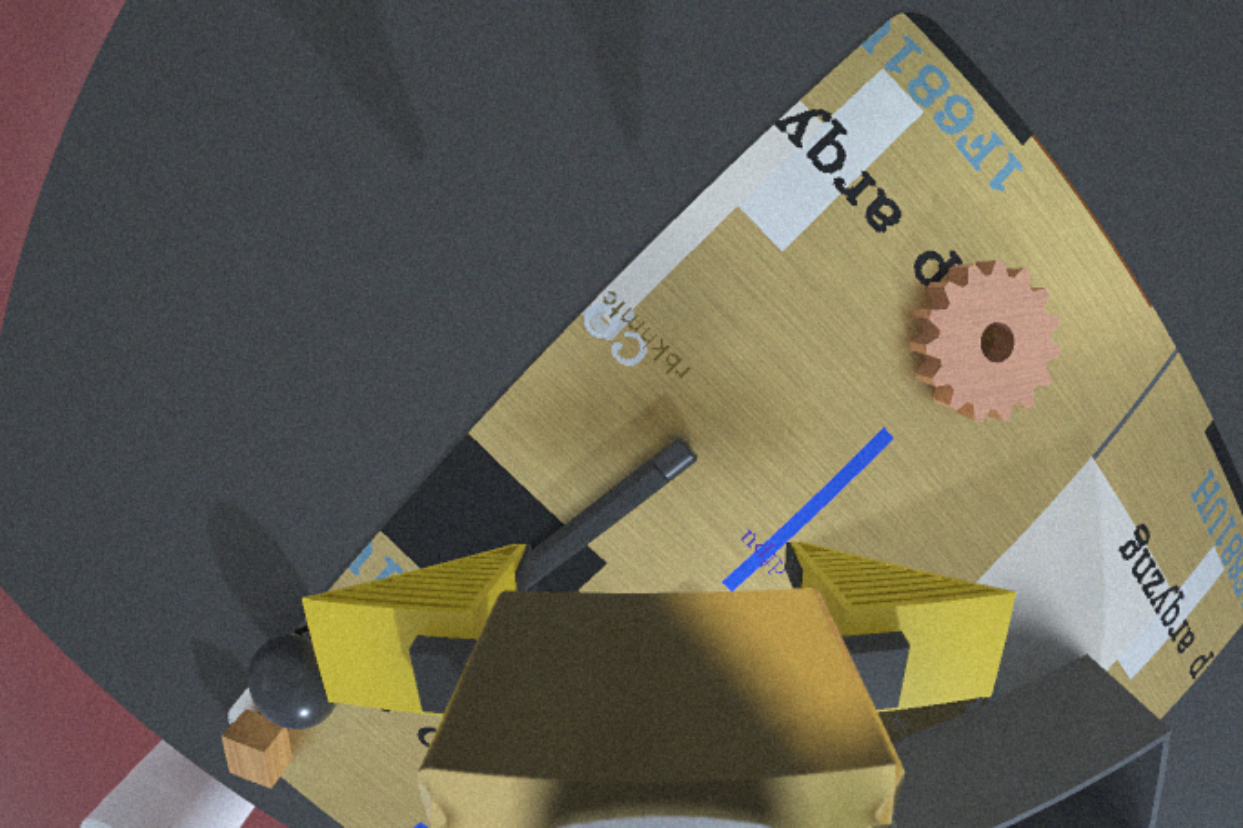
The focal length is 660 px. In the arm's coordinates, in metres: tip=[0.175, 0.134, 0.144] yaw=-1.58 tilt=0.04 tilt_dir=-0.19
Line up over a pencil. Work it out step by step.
Pencil: at (612, 506)
Going straight down, the gripper lands at: (656, 489)
Gap right in the picture ≈ -0.015 m
Gap up in the picture ≈ -0.006 m
Picture right, in the arm's axes = (cos(yaw), sin(yaw)) = (cos(-1.58), sin(-1.58)) = (-0.009, -1.000)
Picture up, in the arm's axes = (-sin(yaw), cos(yaw)) = (1.000, -0.009)
Move = gap right × picture right + gap up × picture up = -0.015 × (-0.009, -1.000) + (-0.006) × (1.000, -0.009) = (-0.006, 0.015) m
Target = tip + move = (0.175, 0.134) + (-0.006, 0.015) = (0.169, 0.149) m
Distance to move = √((-0.006)² + 0.015²) = 0.016 m
Lined up already (within 0.02 m)? 0.016 < 0.02, so yes
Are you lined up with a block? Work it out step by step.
Block: at (257, 748)
Going straight down, the gripper lands at: (656, 489)
Gap right in the picture ≈ -0.179 m
Gap up in the picture ≈ -0.124 m
Picture right, in the arm's axes = (cos(yaw), sin(yaw)) = (cos(-1.58), sin(-1.58)) = (-0.009, -1.000)
Picture up, in the arm's axes = (-sin(yaw), cos(yaw)) = (1.000, -0.009)
Move = gap right × picture right + gap up × picture up = -0.179 × (-0.009, -1.000) + (-0.124) × (1.000, -0.009) = (-0.122, 0.180) m
Target = tip + move = (0.175, 0.134) + (-0.122, 0.180) = (0.053, 0.314) m
Distance to move = √((-0.122)² + 0.180²) = 0.217 m
Lined up (within 0.02 m)? 0.217 ≥ 0.02, so no
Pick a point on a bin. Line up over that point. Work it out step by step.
Bin: at (1040, 759)
Going straight down, the gripper lands at: (656, 489)
Gap right in the picture ≈ 0.151 m
Gap up in the picture ≈ -0.111 m
Picture right, in the arm's axes = (cos(yaw), sin(yaw)) = (cos(-1.58), sin(-1.58)) = (-0.009, -1.000)
Picture up, in the arm's axes = (-sin(yaw), cos(yaw)) = (1.000, -0.009)
Move = gap right × picture right + gap up × picture up = 0.151 × (-0.009, -1.000) + (-0.111) × (1.000, -0.009) = (-0.112, -0.150) m
Target = tip + move = (0.175, 0.134) + (-0.112, -0.150) = (0.063, -0.016) m
Distance to move = √((-0.112)² + (-0.150)²) = 0.187 m
Lined up already (within 0.02 m)? 0.187 ≥ 0.02, so no
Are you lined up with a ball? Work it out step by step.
Ball: at (288, 683)
Going straight down, the gripper lands at: (656, 489)
Gap right in the picture ≈ -0.140 m
Gap up in the picture ≈ -0.073 m
Picture right, in the arm's axes = (cos(yaw), sin(yaw)) = (cos(-1.58), sin(-1.58)) = (-0.009, -1.000)
Picture up, in the arm's axes = (-sin(yaw), cos(yaw)) = (1.000, -0.009)
Move = gap right × picture right + gap up × picture up = -0.140 × (-0.009, -1.000) + (-0.073) × (1.000, -0.009) = (-0.072, 0.141) m
Target = tip + move = (0.175, 0.134) + (-0.072, 0.141) = (0.103, 0.275) m
Distance to move = √((-0.072)² + 0.141²) = 0.158 m
Lined up (within 0.02 m)? 0.158 ≥ 0.02, so no
